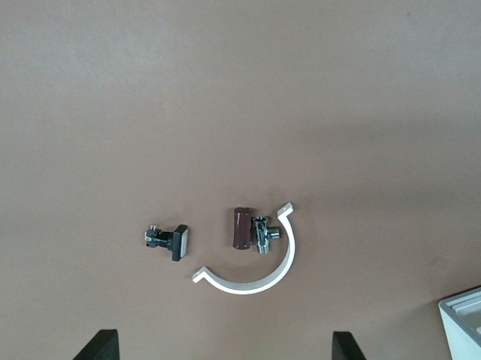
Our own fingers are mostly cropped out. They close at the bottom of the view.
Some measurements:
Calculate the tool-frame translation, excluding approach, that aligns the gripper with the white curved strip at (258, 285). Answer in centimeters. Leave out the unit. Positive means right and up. (2.7, -9.4)
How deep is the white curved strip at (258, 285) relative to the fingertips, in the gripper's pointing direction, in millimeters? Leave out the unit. 429
